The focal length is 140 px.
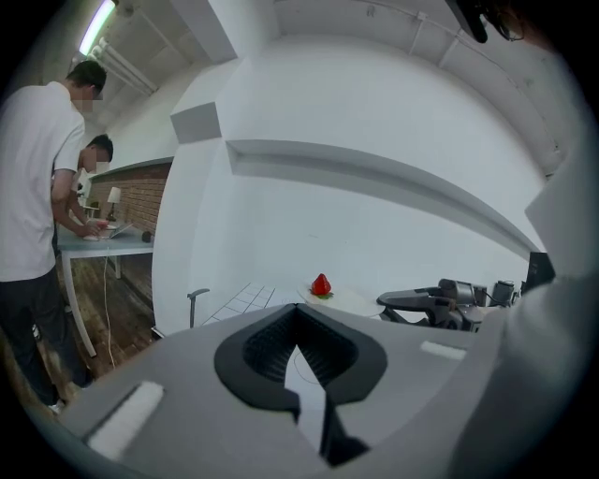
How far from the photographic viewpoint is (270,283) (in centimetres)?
76.4

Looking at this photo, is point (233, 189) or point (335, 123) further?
point (233, 189)

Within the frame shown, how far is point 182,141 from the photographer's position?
644mm

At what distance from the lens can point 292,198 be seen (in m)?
0.747

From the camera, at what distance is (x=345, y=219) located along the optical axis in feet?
2.349

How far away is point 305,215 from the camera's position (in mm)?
740

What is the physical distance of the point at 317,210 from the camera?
73.2 centimetres

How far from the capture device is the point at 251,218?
0.775 m

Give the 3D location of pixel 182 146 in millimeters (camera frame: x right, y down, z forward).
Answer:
(-751, -594, 654)

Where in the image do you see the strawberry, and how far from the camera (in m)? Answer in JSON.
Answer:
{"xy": [321, 284], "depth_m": 0.233}

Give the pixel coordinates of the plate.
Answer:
(351, 298)

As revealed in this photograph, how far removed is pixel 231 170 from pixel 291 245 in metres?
0.591

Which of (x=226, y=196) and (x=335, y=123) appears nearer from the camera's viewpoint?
(x=335, y=123)

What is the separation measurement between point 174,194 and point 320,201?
0.853 m

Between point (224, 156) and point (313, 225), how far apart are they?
64.0cm

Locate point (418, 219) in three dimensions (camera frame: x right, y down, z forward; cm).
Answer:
(68.4, -11.1, 66.9)

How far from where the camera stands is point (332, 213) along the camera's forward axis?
0.723 metres

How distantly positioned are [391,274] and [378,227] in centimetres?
27.3
